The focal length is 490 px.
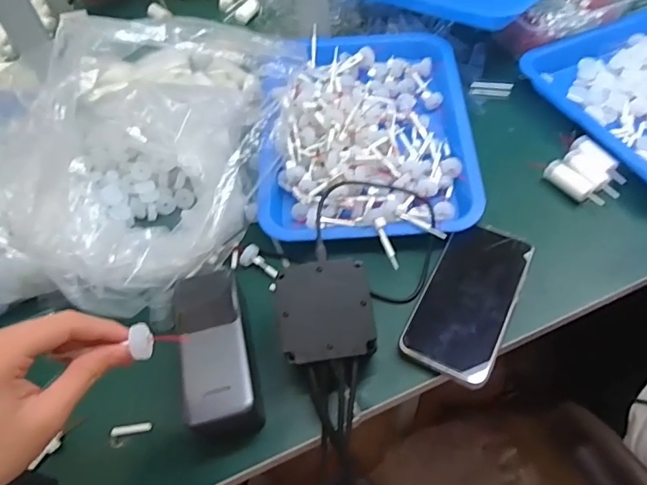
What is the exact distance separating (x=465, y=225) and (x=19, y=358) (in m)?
0.37

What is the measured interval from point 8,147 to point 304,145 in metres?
0.28

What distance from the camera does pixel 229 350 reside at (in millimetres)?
377

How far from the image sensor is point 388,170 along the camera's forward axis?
0.50 meters

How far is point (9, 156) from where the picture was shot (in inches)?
18.07

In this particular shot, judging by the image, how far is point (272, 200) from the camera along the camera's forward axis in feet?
1.66

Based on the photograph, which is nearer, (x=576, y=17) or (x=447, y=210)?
(x=447, y=210)

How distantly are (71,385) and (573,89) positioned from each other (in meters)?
0.60

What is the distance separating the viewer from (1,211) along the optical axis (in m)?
0.45

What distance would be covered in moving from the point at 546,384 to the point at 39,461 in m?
0.64

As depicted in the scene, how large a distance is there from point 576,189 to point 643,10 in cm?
34.2

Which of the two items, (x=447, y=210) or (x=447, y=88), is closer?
(x=447, y=210)

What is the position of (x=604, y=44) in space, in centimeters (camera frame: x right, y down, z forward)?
(36.5, -25.7, 62.8)

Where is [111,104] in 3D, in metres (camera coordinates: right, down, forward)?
(-0.224, -0.146, 0.515)

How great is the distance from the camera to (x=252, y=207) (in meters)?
0.51

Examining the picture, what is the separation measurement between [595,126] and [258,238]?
383 mm

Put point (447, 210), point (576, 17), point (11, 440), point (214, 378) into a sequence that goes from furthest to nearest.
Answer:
point (576, 17) > point (447, 210) > point (214, 378) > point (11, 440)

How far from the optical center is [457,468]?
37.32 inches

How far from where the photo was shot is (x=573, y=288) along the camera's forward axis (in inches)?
20.04

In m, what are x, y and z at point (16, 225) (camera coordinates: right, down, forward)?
(-0.284, -0.016, 0.452)

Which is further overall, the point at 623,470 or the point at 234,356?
the point at 623,470

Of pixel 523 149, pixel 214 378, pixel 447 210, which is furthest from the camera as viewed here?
pixel 523 149

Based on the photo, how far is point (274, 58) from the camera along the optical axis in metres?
0.48
